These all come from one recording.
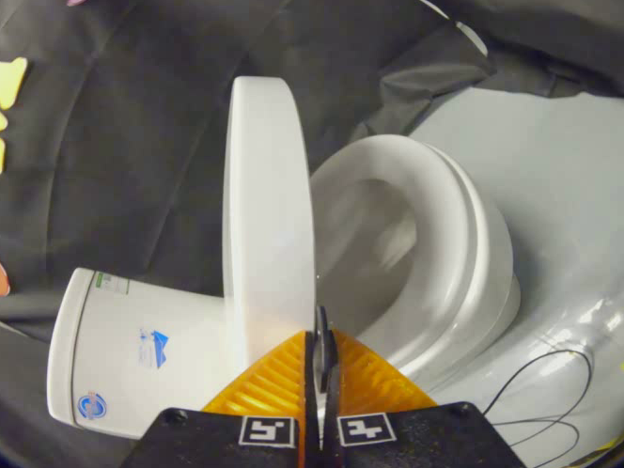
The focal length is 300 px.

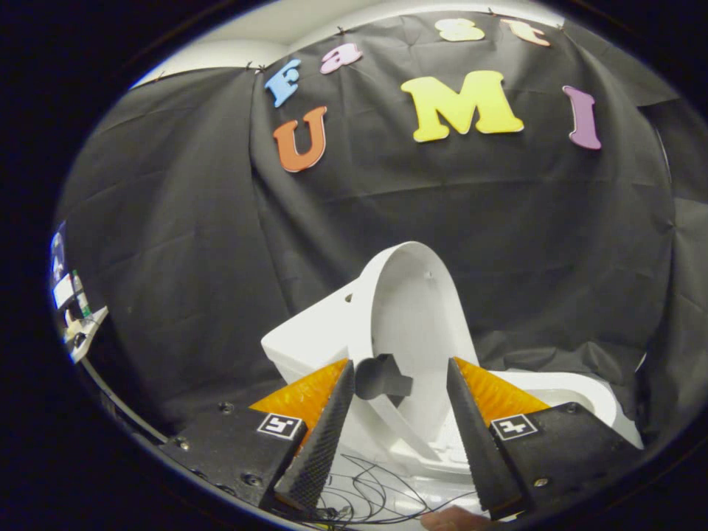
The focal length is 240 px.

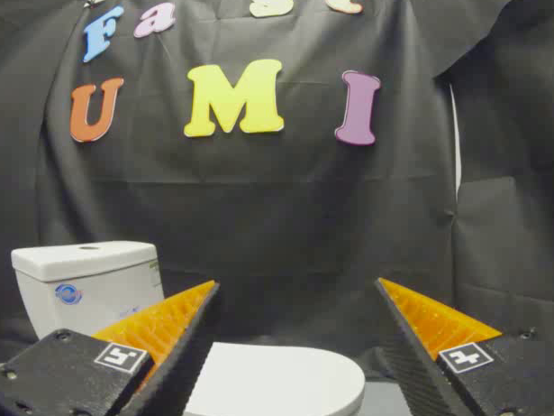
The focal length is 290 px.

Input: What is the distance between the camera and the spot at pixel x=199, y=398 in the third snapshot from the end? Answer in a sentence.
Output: The distance between the lens and the spot at pixel x=199, y=398 in the third snapshot from the end is 395 mm.
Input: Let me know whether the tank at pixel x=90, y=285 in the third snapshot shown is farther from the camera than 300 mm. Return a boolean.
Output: true
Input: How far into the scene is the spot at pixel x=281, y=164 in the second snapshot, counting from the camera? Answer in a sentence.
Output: The spot at pixel x=281, y=164 in the second snapshot lies at roughly 1060 mm from the camera.
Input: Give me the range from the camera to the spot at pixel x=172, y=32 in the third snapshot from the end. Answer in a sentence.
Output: From the lens, the spot at pixel x=172, y=32 in the third snapshot from the end is about 580 mm away.
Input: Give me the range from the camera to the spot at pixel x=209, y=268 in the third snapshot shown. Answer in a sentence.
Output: In camera coordinates, the spot at pixel x=209, y=268 in the third snapshot shown has a depth of 1137 mm.
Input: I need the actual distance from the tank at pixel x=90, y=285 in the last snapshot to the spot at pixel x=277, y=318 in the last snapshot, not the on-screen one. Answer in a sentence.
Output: From the tank at pixel x=90, y=285 in the last snapshot to the spot at pixel x=277, y=318 in the last snapshot it is 859 mm.
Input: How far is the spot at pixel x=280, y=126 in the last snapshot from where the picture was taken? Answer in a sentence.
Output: From where the picture was taken, the spot at pixel x=280, y=126 in the last snapshot is about 1035 mm away.
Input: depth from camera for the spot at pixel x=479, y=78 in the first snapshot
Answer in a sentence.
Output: By my estimate, the spot at pixel x=479, y=78 in the first snapshot is 715 mm from the camera.
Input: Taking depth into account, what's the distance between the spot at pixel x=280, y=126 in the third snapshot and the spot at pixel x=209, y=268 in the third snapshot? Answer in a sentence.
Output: The spot at pixel x=209, y=268 in the third snapshot lies at a distance from the spot at pixel x=280, y=126 in the third snapshot of about 695 mm.
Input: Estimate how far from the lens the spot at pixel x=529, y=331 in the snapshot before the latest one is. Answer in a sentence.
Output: The spot at pixel x=529, y=331 in the snapshot before the latest one appears at a camera distance of 862 mm.
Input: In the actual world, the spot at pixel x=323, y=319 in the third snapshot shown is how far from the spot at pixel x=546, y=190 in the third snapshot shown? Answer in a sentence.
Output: The 3D distance between the spot at pixel x=323, y=319 in the third snapshot shown and the spot at pixel x=546, y=190 in the third snapshot shown comes to 979 mm.
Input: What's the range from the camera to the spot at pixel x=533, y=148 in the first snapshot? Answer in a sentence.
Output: From the lens, the spot at pixel x=533, y=148 in the first snapshot is about 517 mm away.
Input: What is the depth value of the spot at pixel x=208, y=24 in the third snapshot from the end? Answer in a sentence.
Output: The camera sees the spot at pixel x=208, y=24 in the third snapshot from the end at a depth of 604 mm.
